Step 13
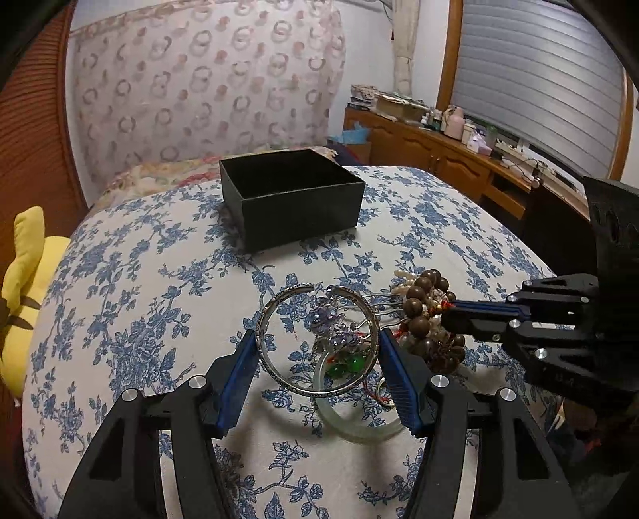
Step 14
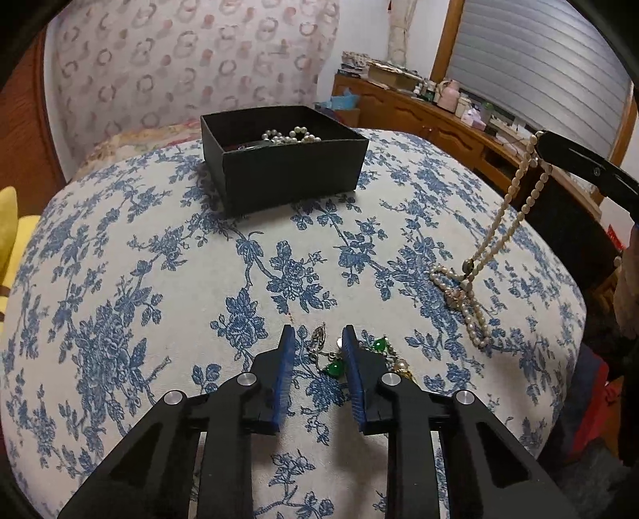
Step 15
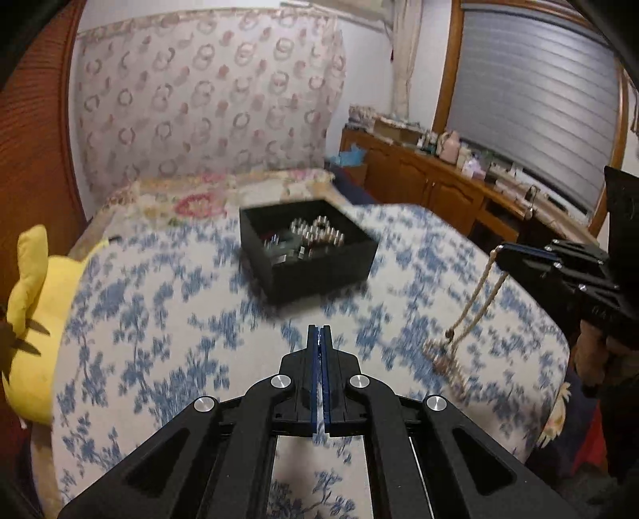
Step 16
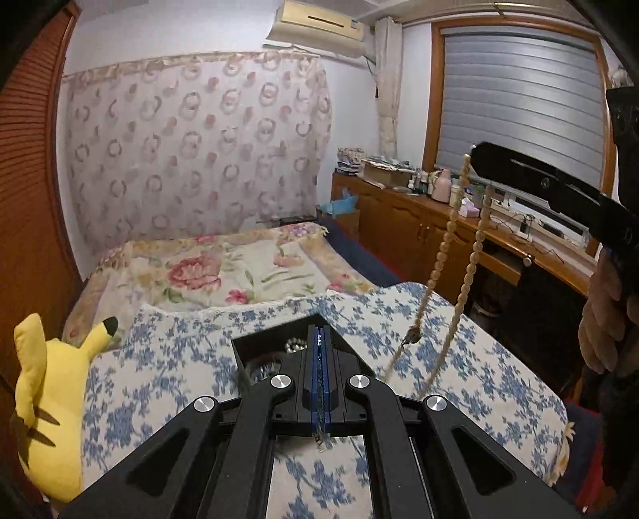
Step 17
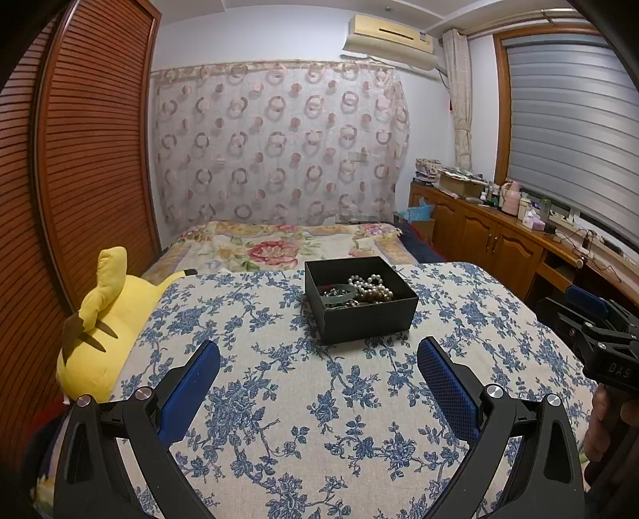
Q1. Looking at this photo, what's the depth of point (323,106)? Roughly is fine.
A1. 175 cm.

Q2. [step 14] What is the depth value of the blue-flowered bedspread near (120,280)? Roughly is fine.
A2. 13 cm.

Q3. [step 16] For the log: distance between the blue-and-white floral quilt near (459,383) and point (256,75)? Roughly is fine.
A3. 220 cm.

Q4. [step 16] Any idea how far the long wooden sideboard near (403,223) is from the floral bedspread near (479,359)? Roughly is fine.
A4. 141 cm.

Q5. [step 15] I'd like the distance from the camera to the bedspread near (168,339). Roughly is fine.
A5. 20 cm.

